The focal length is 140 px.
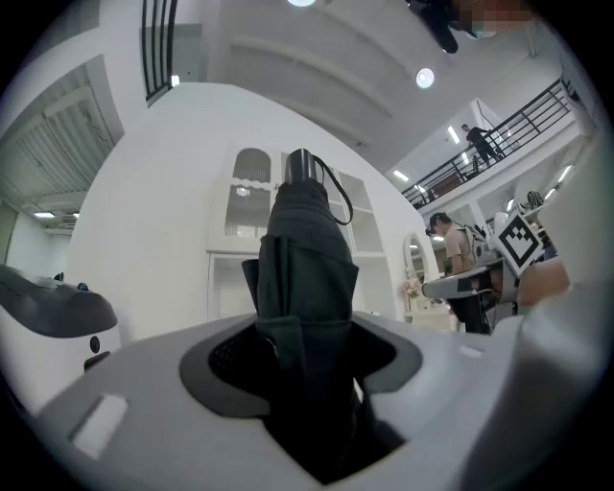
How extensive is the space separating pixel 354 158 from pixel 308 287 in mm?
2160

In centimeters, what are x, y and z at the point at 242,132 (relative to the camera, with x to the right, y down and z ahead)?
(-53.6, -96.8, 102.8)

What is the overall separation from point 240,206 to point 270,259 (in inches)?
22.40

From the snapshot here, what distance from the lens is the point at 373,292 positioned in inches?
36.98

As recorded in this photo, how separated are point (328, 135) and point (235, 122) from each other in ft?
4.01

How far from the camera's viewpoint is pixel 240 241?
0.52m

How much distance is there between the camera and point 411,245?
1586mm

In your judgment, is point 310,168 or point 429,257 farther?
point 429,257

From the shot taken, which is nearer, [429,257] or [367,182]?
[367,182]

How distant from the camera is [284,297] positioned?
0.246 ft

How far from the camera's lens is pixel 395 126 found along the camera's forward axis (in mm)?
3850

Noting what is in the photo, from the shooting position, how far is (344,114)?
12.508 feet

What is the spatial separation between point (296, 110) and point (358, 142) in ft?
8.62

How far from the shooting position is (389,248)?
4.411ft

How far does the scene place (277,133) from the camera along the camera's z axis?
3.998ft

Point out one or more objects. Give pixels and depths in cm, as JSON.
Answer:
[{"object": "umbrella", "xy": [307, 250], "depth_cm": 8.8}]

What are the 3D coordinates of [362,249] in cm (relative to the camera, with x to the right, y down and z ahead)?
(44.5, 5.1, 105.3)

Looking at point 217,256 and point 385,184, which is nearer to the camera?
point 217,256
